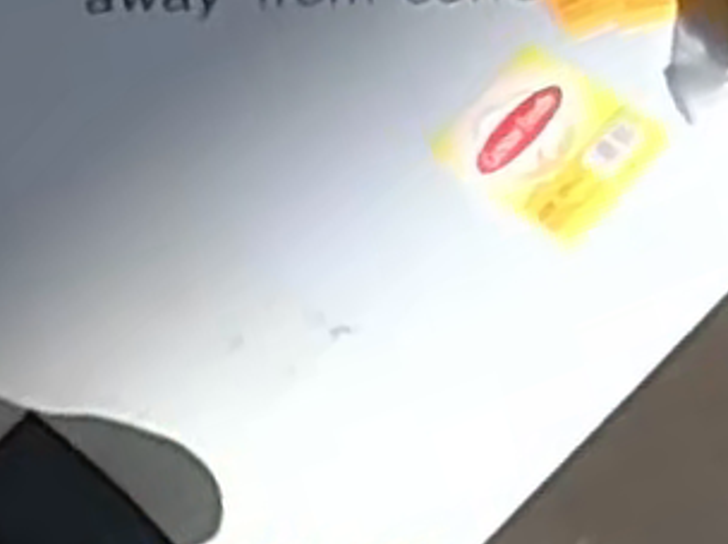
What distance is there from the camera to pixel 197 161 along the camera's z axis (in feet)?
1.272

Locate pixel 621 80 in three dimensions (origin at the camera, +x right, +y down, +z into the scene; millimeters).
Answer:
(61, -45, 386)

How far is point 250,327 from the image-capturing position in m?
0.367

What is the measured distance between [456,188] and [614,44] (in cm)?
5.4

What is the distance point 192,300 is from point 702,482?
0.387 ft

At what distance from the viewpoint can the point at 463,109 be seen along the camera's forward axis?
386 mm

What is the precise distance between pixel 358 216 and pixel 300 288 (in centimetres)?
2.2

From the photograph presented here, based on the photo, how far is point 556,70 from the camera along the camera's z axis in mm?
388

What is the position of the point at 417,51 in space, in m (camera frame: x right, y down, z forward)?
(0.013, -0.053, 0.397)

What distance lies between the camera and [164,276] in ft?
1.228

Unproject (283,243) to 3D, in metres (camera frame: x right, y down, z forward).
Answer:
(-0.018, -0.007, 0.375)

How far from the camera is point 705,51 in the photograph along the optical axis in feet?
1.273

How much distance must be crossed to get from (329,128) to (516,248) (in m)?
0.054

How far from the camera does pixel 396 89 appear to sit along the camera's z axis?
1.283 feet

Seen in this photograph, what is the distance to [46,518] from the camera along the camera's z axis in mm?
349

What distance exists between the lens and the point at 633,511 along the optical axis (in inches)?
13.51

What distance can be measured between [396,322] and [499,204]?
0.122 ft

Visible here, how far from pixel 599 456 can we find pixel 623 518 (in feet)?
0.047
